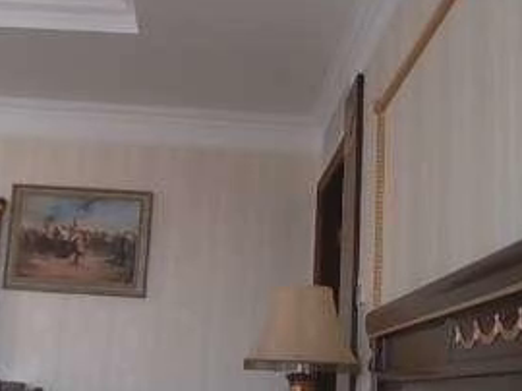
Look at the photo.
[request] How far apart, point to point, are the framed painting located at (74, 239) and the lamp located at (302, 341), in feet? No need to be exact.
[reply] About 6 ft
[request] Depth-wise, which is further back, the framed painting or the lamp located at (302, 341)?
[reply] The framed painting
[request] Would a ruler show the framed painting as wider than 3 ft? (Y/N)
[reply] N
